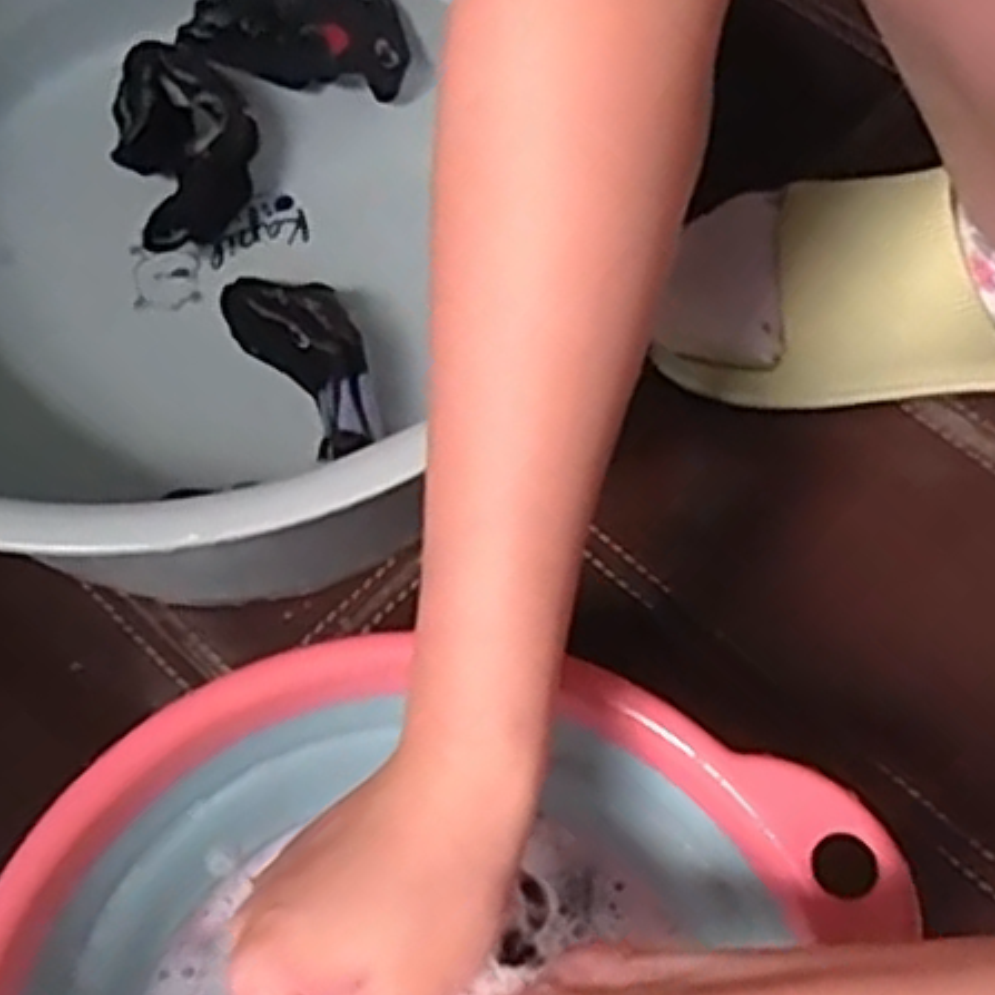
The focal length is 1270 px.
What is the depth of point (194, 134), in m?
0.56
